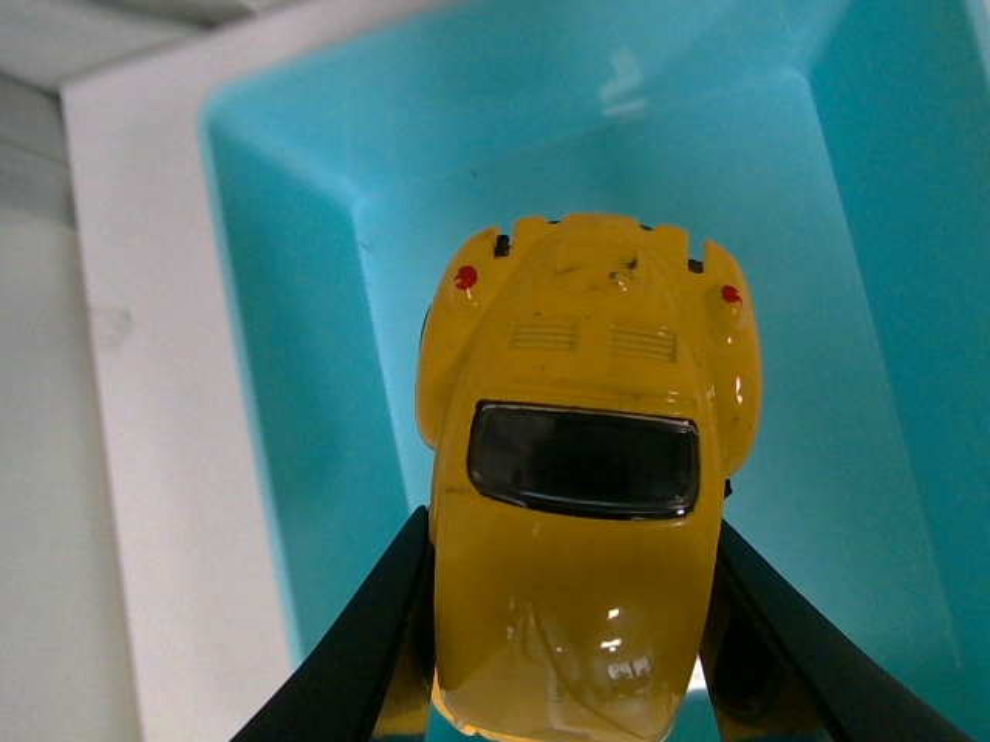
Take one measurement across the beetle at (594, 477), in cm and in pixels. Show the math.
Real size ≈ 3.6 cm
Edge pixels: (433, 477), (729, 477)
Size in the image = 729 − 433 = 296 px
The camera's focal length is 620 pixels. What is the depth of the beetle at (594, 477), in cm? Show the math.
Depth = focal length × real size / size in the image = 620 × 3.6 / 296 = 7.5 cm
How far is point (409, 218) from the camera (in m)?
0.307
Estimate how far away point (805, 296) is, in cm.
26.7
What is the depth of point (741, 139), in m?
0.275
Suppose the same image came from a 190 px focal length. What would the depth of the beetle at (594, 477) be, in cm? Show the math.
Depth = focal length × real size / size in the image = 190 × 3.6 / 296 = 2.3 cm
